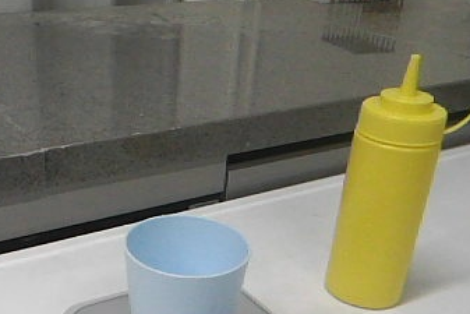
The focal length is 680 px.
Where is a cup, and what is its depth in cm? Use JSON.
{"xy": [187, 261], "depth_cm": 45.0}
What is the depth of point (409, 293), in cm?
59.3
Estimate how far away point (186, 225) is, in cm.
44.2
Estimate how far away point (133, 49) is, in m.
0.961
